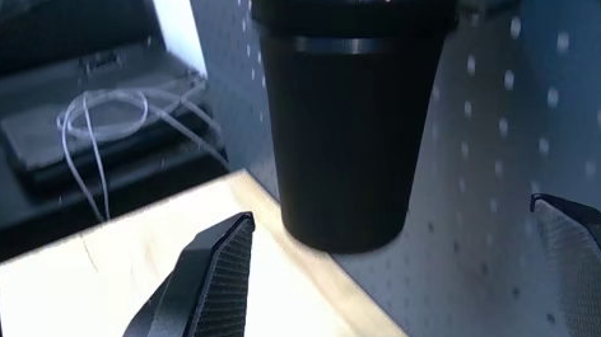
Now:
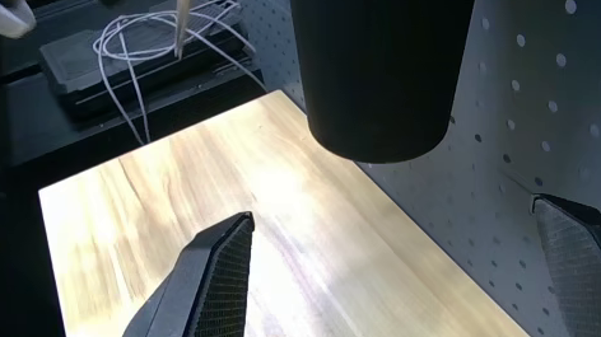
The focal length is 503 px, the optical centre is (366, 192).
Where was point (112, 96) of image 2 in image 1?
[73, 170]
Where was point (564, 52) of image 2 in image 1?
[502, 160]
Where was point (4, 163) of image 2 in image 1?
out of view
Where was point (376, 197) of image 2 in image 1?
[336, 276]
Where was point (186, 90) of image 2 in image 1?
[149, 167]
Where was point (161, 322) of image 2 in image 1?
on the gripper
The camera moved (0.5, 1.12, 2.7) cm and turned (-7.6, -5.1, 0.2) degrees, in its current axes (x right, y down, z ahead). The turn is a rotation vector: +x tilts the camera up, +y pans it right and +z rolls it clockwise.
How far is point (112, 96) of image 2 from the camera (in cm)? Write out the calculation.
Match in image 1: (73, 170)
Lens distortion: small
With the camera's turn undone = (73, 170) rotated by (7.6, 5.1, -0.2) degrees = (126, 106)
Disparity in x = 126 − 112 = 14 px
Pixels from centre = 126 − 366 = -240 px
Depth = (focal length × move right − pixels from centre × move ahead) ÷ disparity = (503 × 0.5 − (-240) × 2.7) ÷ 14 = (251.5 − (-648)) ÷ 14 = 899.5 ÷ 14 = 64.2 cm
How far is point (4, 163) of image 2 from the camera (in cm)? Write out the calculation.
Match in image 1: out of view, so can't triangulate
Depth ≈ 60.4 cm
